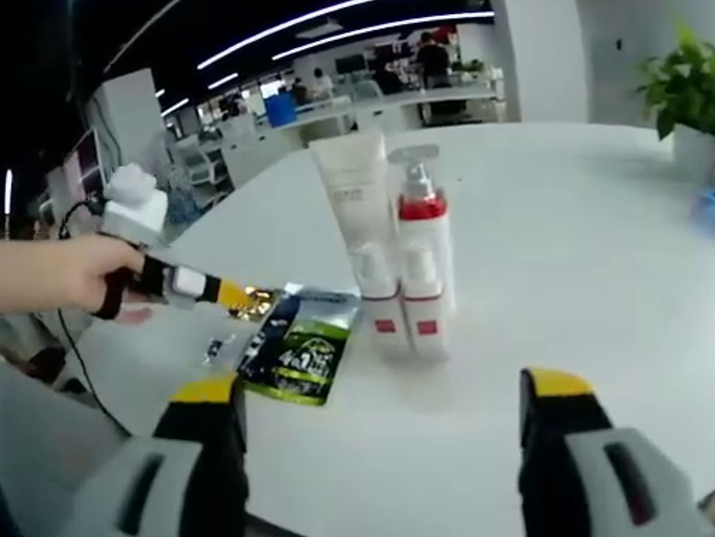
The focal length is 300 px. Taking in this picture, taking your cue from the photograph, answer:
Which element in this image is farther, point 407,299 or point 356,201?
point 356,201

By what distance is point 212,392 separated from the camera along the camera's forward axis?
90 millimetres

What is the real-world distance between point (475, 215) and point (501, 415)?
1.053 ft

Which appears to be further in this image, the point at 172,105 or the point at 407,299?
the point at 172,105

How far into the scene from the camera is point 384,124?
7.262 ft

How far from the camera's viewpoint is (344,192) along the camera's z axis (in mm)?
228

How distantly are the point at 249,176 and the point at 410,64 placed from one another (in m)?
3.152

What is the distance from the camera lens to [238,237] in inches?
23.06

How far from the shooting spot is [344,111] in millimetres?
2448

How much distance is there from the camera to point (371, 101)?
275.1 centimetres

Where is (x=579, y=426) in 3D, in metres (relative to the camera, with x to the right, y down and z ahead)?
(0.063, 0.049, 0.060)

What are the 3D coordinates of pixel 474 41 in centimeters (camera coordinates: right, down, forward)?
(202.9, -405.0, 388.0)

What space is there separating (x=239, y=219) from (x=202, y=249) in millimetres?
129

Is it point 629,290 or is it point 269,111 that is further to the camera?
point 269,111

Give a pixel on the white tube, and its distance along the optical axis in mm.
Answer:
(351, 212), 235 mm

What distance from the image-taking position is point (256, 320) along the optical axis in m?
0.357

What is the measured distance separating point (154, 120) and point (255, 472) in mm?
4977

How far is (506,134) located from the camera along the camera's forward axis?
2.585 feet
